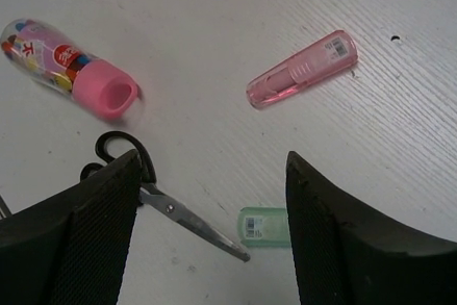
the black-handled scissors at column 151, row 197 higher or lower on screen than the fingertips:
Lower.
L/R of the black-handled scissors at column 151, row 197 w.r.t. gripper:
Left.
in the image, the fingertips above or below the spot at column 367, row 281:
Above.
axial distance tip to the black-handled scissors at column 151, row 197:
7.4 centimetres.
